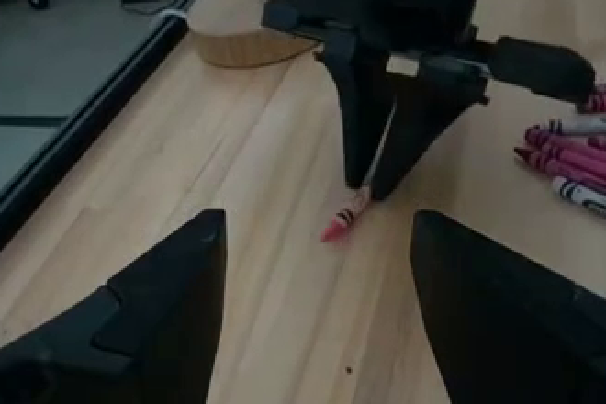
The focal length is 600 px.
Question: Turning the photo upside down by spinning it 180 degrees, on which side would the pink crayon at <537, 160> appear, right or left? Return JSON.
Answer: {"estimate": "left"}

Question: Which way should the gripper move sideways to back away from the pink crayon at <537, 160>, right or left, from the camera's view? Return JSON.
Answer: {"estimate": "left"}

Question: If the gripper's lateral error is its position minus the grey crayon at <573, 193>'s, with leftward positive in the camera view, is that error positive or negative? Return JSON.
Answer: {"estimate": "positive"}

